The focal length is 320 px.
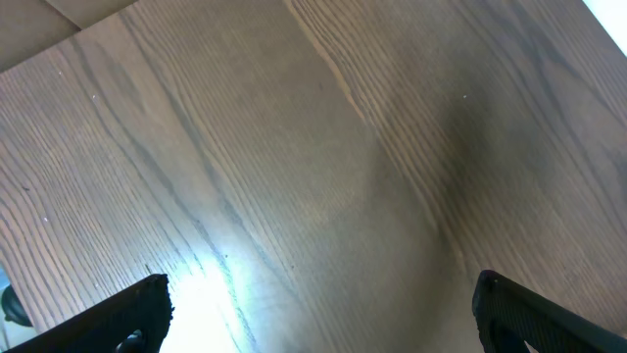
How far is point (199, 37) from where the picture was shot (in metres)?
0.402

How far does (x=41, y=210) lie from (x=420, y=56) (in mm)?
500

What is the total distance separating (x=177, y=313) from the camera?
0.358 meters

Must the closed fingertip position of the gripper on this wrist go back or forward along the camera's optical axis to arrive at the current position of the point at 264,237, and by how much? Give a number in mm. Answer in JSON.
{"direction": "forward", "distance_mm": 279}

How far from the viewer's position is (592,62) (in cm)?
42.9

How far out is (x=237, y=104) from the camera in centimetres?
39.3

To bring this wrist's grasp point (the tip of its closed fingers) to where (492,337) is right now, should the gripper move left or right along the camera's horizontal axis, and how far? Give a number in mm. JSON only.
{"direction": "right", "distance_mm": 50}

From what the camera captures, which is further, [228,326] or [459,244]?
[459,244]

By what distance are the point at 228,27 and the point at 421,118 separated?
0.273 metres

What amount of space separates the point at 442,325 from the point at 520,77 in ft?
1.098

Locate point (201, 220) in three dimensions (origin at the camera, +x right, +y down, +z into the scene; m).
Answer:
(-0.134, 0.050, 0.373)

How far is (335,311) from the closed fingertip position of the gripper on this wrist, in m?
0.300

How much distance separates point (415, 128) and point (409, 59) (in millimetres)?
94

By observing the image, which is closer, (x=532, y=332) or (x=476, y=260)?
(x=532, y=332)

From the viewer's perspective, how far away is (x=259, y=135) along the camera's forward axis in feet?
1.278

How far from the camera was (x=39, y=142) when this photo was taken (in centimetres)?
37.5

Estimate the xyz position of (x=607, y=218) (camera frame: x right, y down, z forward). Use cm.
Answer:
(37.3, 5.2, 40.2)

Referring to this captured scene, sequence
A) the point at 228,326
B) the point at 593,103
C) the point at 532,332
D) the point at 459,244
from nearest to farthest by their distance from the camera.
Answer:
1. the point at 532,332
2. the point at 228,326
3. the point at 459,244
4. the point at 593,103

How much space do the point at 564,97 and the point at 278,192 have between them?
1.310 ft

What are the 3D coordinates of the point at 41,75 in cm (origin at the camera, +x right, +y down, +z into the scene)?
(-33.5, -12.5, 38.6)

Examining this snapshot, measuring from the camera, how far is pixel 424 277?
380mm

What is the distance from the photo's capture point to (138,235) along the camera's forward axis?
36.8 centimetres

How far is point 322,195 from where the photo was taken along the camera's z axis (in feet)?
1.264

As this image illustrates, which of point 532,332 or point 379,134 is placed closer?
point 532,332

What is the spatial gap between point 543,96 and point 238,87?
1.311ft

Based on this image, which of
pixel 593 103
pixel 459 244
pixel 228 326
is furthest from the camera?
pixel 593 103

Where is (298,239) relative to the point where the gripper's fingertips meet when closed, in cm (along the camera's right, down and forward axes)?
(-1.9, 4.0, 28.1)
